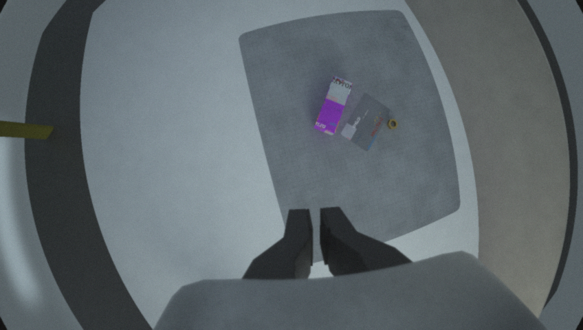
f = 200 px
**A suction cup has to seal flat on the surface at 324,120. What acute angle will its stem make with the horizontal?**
90°

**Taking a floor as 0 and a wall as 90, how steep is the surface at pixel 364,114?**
0°

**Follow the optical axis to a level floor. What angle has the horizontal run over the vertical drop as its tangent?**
3°

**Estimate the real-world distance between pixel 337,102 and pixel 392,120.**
10.3 cm

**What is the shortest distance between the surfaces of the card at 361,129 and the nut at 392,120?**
0.5 cm

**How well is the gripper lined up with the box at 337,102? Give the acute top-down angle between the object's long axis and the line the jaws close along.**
66°

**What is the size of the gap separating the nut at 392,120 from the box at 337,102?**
8.2 cm

